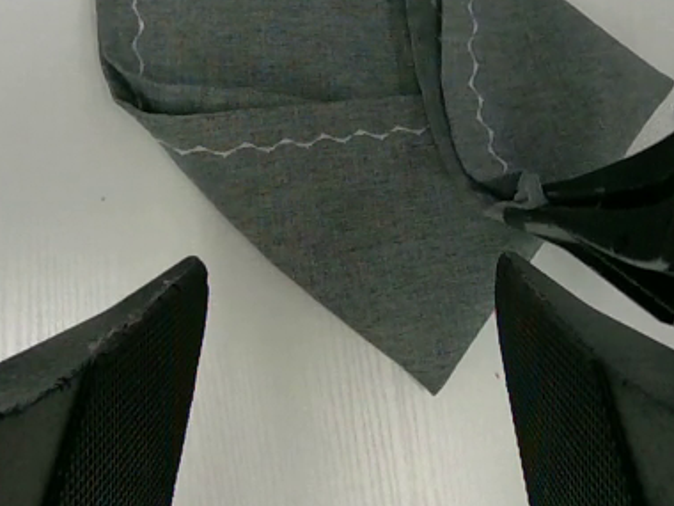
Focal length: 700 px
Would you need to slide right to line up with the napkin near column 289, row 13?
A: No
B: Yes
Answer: A
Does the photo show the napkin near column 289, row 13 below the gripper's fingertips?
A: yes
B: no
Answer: B
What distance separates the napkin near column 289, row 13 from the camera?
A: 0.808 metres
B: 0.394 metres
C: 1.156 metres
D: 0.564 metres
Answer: B
